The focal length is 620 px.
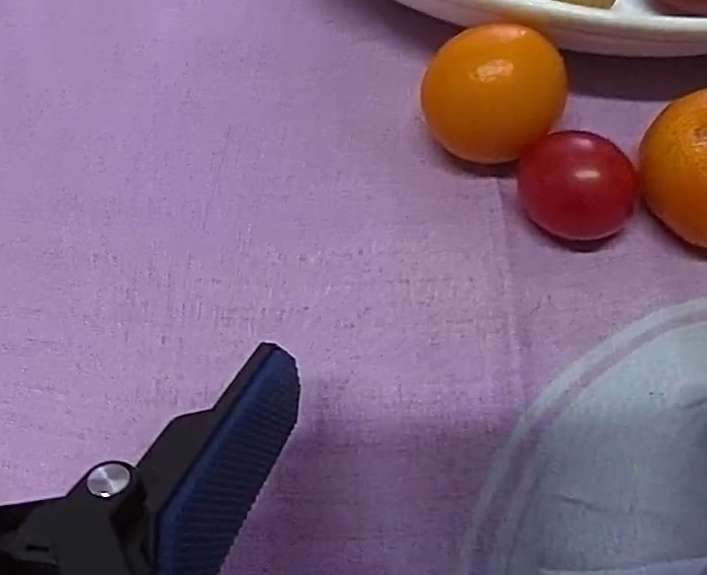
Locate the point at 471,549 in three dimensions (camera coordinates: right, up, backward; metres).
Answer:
(0.022, -0.056, -0.122)

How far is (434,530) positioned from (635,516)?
0.04 metres

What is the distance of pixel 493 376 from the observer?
0.459ft

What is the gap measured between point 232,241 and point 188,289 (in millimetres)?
17

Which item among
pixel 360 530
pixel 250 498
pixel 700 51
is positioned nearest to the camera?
pixel 250 498

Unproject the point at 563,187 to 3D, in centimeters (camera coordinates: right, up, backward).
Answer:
(4.9, 2.3, -13.8)

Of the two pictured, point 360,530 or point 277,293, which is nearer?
point 360,530

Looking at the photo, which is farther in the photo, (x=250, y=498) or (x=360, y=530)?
(x=360, y=530)

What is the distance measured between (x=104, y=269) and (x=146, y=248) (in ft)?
0.04

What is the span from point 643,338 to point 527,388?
0.03m

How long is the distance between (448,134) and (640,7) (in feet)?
0.34

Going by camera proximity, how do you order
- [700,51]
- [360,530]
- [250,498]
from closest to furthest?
[250,498] < [360,530] < [700,51]

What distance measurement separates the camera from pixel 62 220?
172mm

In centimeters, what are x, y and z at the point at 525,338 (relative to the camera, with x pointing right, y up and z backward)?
(4.0, -1.3, -14.3)

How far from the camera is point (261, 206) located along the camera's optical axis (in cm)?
16.9

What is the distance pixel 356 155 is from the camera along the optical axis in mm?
173

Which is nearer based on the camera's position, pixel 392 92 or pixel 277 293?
pixel 277 293

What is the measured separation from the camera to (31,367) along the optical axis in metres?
0.15

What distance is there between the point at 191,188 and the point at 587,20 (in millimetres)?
119

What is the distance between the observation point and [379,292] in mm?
153

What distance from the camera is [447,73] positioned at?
0.485 feet

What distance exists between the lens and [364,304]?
0.498ft

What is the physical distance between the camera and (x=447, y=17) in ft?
0.57
